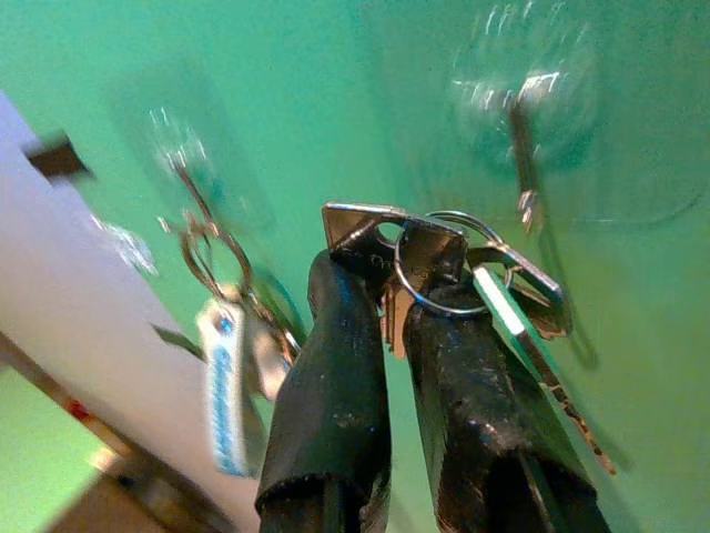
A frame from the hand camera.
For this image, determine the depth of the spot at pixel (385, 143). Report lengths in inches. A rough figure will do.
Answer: 4 inches
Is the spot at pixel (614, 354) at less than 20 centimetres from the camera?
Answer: yes
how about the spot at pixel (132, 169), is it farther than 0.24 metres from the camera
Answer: no
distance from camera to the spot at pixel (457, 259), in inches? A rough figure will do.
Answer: 4 inches
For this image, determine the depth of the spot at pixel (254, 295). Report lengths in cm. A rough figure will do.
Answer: 16 centimetres
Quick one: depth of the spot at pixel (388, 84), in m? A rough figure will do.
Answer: 0.10 metres
